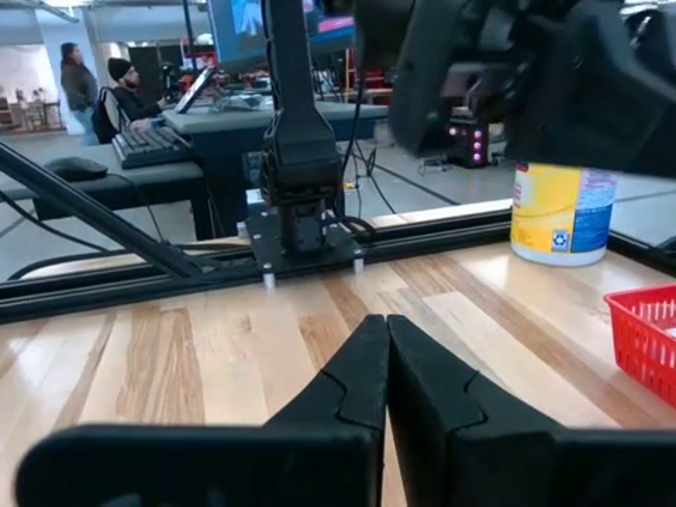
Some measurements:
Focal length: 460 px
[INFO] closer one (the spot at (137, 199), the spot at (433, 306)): spot at (433, 306)
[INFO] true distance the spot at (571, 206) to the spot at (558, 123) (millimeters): 370
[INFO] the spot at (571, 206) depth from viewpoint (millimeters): 495
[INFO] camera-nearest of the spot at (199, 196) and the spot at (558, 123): spot at (558, 123)
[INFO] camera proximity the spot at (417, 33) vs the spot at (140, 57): spot at (417, 33)
